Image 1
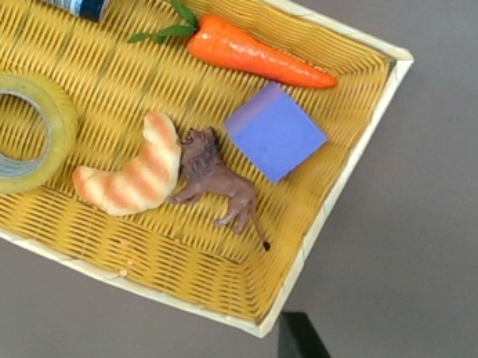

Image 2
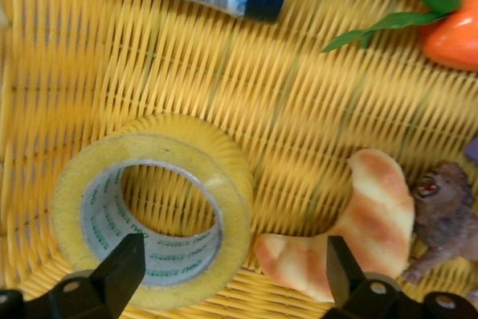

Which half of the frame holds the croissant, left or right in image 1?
left
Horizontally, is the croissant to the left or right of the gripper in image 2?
right
